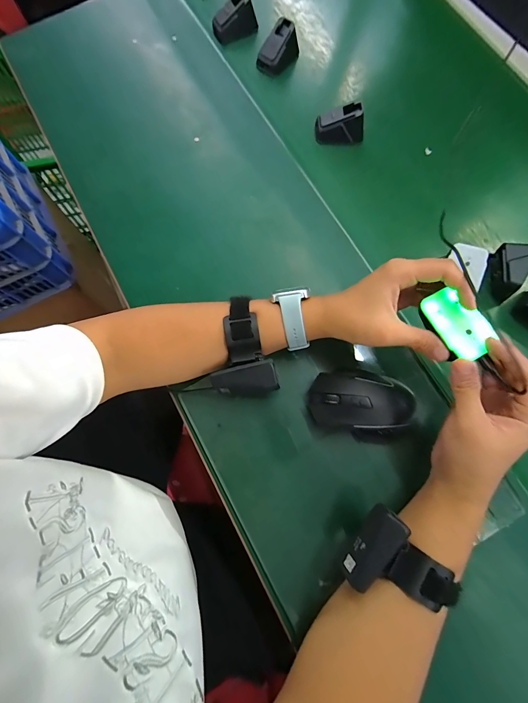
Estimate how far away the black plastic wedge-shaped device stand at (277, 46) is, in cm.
49.1
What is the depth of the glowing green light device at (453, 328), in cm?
29.9
